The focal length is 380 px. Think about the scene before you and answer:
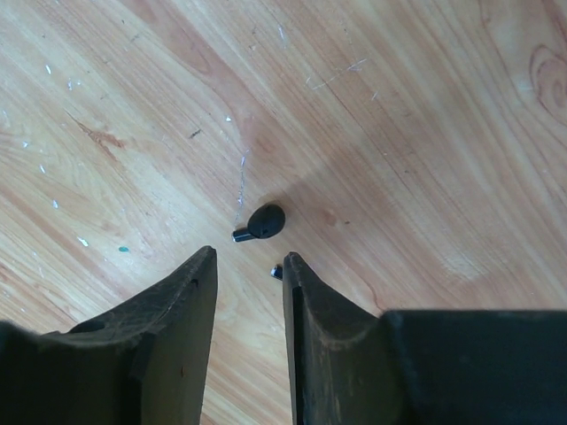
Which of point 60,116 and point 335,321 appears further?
point 60,116

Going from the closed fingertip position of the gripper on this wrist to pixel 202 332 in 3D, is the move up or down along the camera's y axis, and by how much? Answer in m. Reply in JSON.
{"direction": "down", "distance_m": 0.021}

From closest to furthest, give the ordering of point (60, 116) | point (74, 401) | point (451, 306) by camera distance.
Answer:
point (74, 401), point (60, 116), point (451, 306)

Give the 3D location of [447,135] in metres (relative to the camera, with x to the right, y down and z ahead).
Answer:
(0.063, -0.030, 0.150)

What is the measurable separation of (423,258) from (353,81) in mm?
90

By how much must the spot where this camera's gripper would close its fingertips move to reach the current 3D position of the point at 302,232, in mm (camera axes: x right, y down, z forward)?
(23, -8, 36)

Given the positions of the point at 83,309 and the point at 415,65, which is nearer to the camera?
the point at 415,65

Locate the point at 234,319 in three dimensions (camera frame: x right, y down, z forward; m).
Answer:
(-0.030, 0.064, 0.227)

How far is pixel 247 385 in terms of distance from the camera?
261mm

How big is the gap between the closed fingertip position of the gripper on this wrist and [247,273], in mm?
58

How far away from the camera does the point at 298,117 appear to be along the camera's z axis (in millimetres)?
155

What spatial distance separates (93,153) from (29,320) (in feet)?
0.54

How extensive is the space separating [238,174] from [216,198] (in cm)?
1.8

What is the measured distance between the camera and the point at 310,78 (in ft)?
0.48

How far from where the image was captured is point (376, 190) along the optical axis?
0.17 metres

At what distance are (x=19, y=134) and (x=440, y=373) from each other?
8.36 inches

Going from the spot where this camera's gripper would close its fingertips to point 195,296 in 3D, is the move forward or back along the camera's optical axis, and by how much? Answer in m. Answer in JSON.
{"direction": "back", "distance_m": 0.043}

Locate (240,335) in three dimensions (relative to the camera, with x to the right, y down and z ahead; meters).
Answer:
(-0.027, 0.076, 0.234)

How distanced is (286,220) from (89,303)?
0.15 metres

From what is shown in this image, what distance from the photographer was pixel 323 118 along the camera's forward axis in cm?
15.3

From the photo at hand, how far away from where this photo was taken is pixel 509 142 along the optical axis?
14.8 cm

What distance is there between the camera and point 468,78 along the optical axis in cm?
13.8

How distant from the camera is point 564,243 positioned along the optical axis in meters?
0.17

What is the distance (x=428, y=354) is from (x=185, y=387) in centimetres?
7.7

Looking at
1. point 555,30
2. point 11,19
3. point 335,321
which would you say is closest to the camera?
point 335,321

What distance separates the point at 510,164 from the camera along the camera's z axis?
0.499 ft

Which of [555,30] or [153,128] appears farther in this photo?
[153,128]
